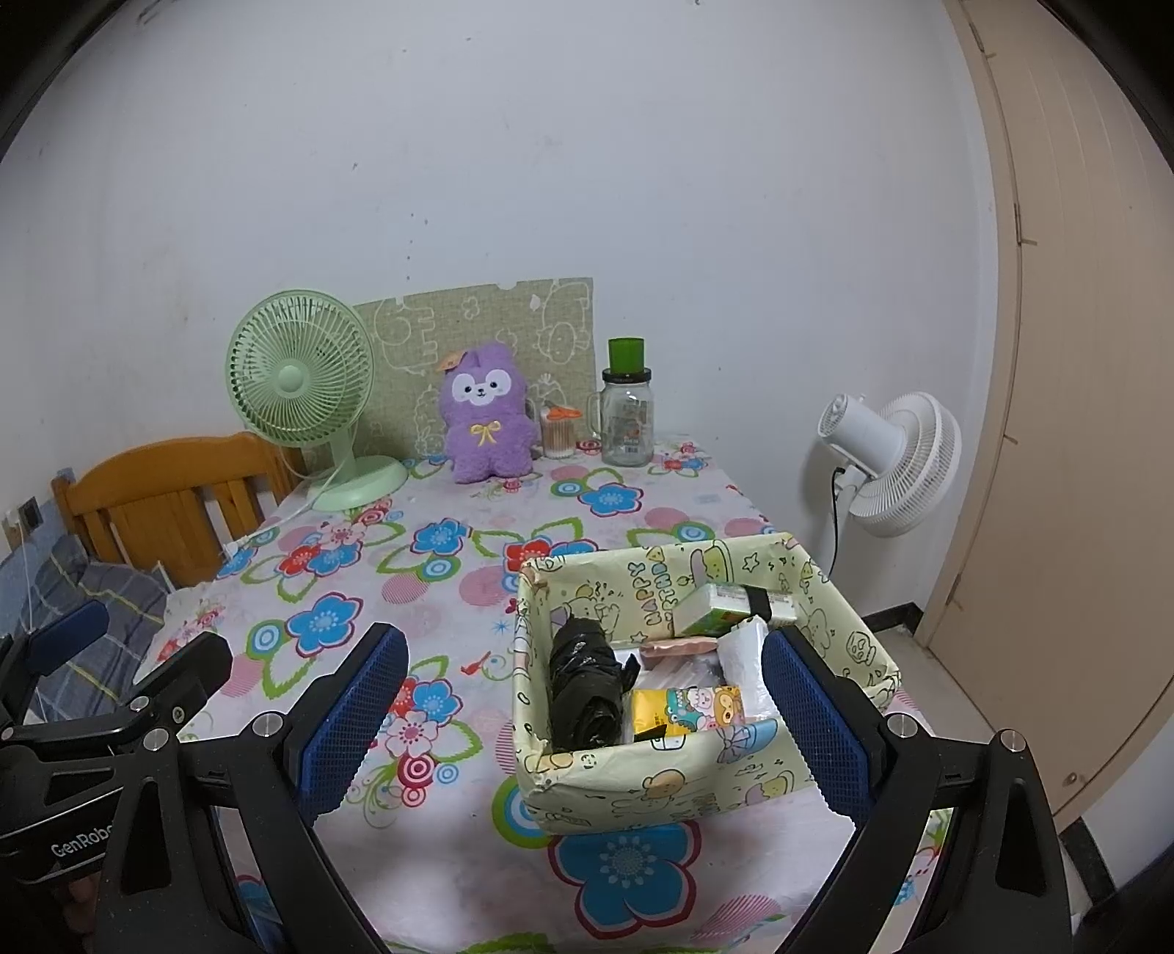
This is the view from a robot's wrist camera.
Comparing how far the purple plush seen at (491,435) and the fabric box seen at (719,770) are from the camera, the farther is the purple plush.
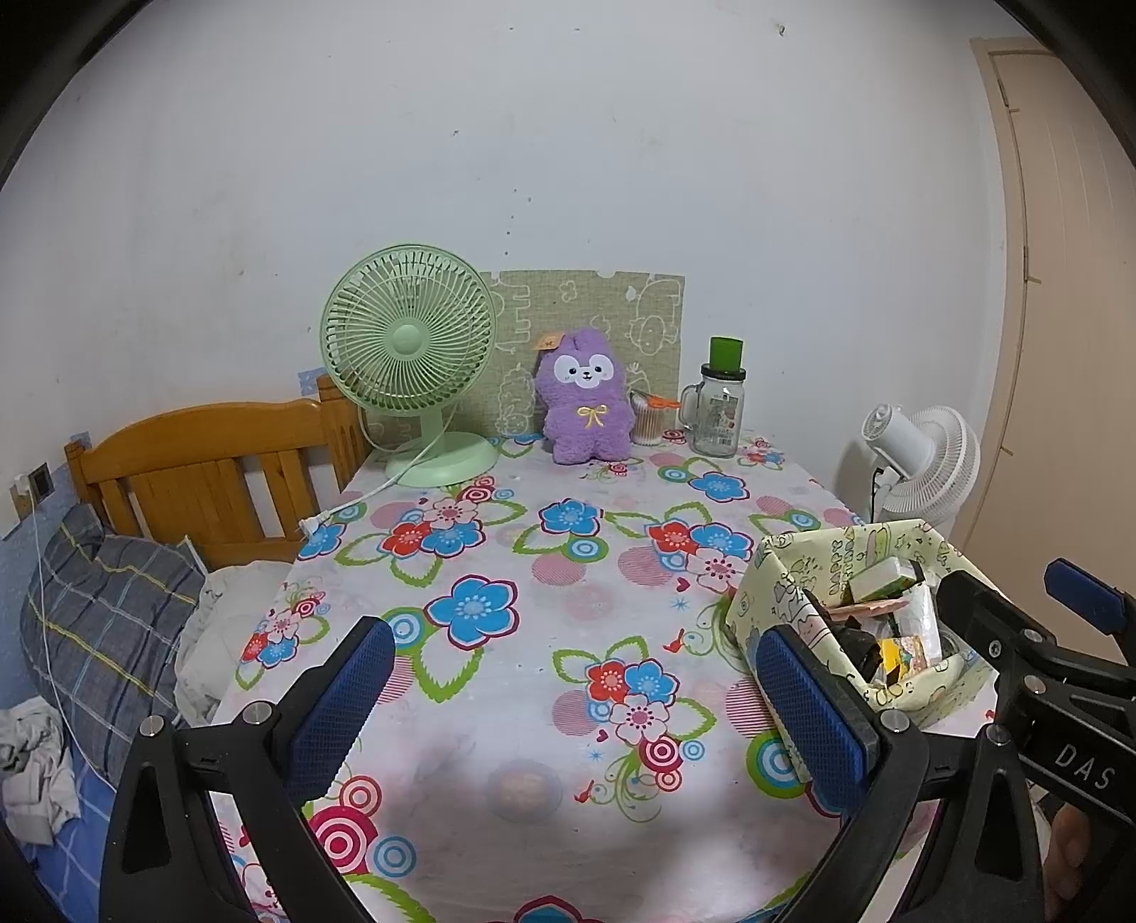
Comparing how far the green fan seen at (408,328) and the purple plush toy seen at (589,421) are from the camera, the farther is the purple plush toy.
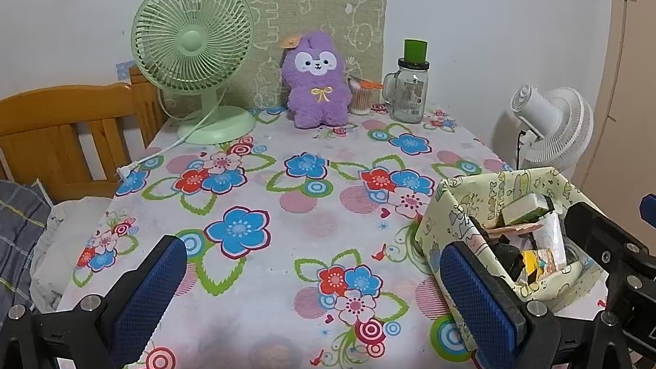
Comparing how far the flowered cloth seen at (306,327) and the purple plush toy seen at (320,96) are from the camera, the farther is the purple plush toy.
